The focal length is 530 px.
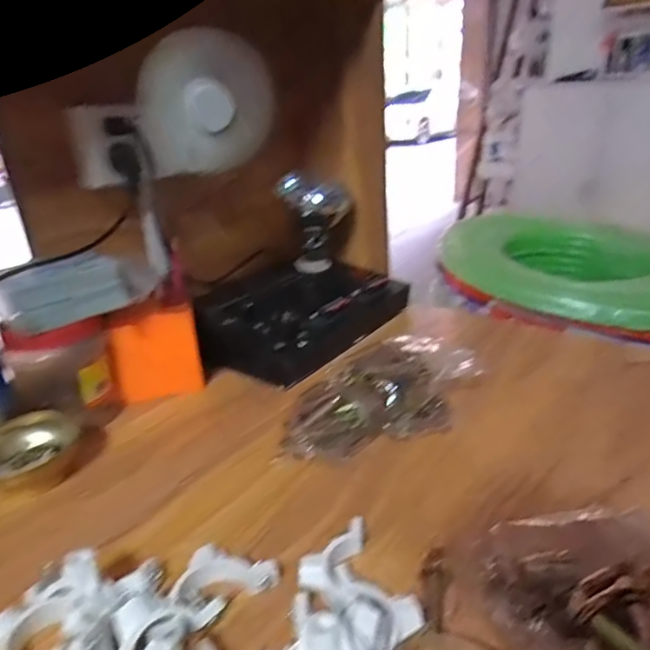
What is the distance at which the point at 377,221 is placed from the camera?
0.85 m

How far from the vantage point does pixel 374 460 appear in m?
0.49

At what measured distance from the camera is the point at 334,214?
0.81 m

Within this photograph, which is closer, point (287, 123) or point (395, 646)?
point (395, 646)

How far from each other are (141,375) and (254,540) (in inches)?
10.45

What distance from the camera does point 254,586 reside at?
0.37 metres

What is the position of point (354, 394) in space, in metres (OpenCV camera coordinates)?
(0.030, 0.069, 0.533)

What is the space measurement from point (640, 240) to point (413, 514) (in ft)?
3.23

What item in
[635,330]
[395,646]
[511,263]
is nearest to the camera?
[395,646]

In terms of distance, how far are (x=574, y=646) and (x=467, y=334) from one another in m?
0.56

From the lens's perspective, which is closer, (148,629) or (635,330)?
(148,629)

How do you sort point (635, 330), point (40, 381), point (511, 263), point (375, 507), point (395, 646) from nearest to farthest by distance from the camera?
point (395, 646) → point (375, 507) → point (40, 381) → point (635, 330) → point (511, 263)

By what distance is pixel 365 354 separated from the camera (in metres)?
0.56

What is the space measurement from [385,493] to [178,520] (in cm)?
17.7

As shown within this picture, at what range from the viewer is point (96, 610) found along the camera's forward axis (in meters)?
0.34

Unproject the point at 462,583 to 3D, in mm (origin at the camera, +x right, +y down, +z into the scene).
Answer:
(92, 172, 353)

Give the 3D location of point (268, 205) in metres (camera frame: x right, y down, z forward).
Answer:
(-0.096, -0.201, 0.890)

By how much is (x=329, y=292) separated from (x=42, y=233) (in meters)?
0.48

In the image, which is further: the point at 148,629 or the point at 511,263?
the point at 511,263

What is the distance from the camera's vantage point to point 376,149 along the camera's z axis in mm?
814

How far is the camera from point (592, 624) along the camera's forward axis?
0.32 meters

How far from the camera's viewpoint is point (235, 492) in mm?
471

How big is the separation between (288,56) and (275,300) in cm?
38.3
